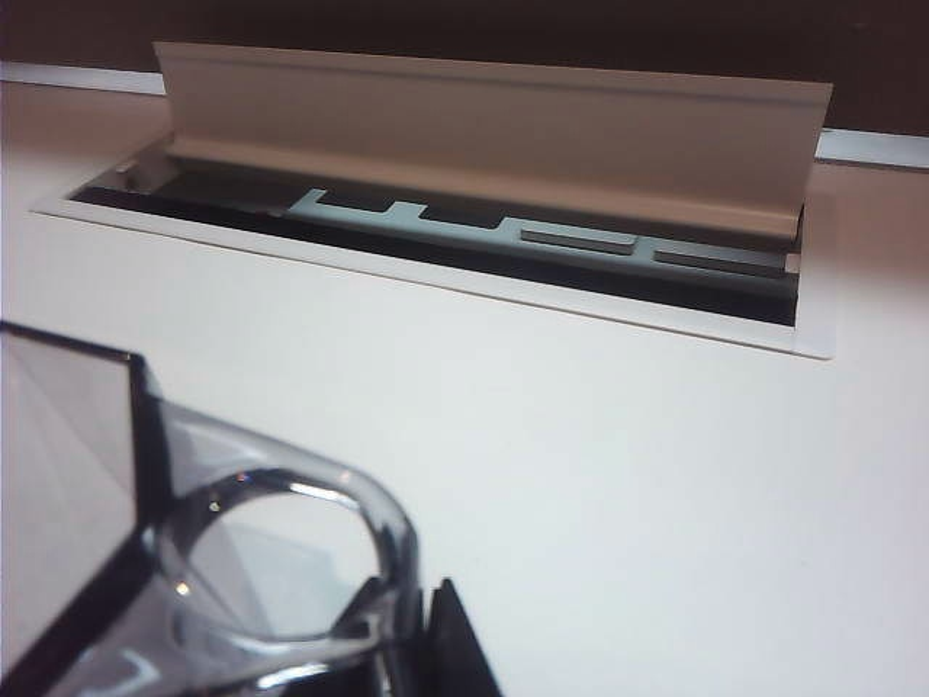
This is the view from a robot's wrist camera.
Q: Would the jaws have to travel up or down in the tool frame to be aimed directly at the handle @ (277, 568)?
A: Down.
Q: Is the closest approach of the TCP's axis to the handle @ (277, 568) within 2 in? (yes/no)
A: No.
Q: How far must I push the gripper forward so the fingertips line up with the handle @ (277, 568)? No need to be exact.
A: ~3 in.
